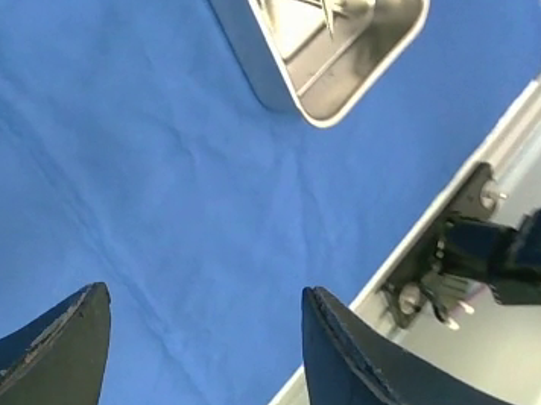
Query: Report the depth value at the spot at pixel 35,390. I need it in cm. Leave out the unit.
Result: 8.9
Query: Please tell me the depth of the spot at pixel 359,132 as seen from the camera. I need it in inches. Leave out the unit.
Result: 19.5
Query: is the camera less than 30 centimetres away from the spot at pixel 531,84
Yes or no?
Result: no
